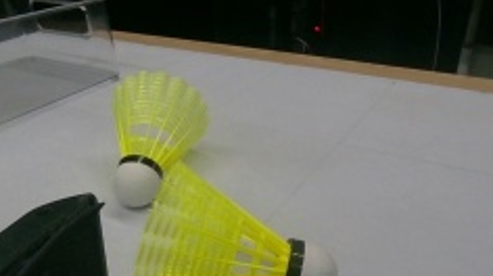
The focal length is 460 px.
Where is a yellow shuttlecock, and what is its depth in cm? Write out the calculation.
Location: (159, 109)
Edges: (120, 139), (200, 137)
Span in the image = √((200 − 120)² + (139 − 137)²) = 80 px
Physical span ≈ 5.0 cm
Depth = focal length × physical span / span in the image = 460 × 5.0 / 80 = 28.8 cm
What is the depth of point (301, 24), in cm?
195.2
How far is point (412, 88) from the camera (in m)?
0.420
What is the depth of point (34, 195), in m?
0.279
